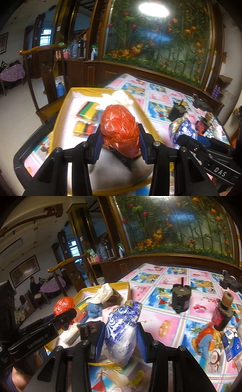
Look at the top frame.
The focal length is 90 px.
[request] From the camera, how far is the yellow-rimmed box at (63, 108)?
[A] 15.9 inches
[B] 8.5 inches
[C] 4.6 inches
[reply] B
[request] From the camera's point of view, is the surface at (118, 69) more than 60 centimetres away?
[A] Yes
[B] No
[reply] A
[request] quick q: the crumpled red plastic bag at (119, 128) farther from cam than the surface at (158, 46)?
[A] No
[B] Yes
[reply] A
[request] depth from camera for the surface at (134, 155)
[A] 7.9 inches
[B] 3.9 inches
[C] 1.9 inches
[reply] B
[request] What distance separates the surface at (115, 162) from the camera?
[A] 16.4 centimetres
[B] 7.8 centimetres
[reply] A
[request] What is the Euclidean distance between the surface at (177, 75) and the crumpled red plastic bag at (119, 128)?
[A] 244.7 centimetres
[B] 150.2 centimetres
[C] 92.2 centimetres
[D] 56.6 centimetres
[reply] B
